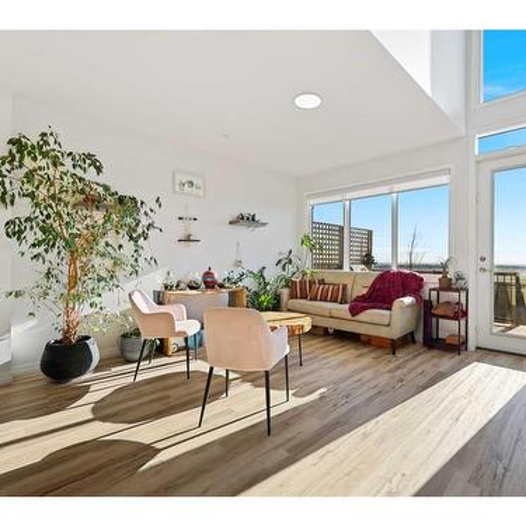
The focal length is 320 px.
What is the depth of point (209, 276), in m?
4.055
